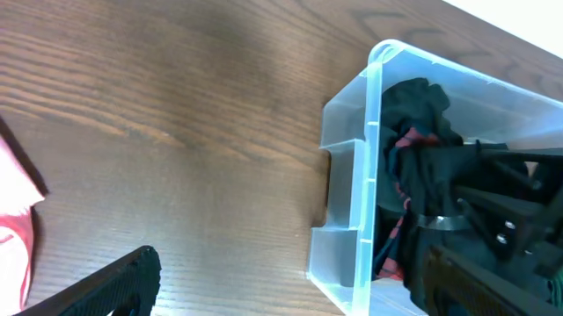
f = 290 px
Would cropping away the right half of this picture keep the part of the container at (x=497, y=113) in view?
no
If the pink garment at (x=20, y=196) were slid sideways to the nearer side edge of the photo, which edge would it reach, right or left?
left
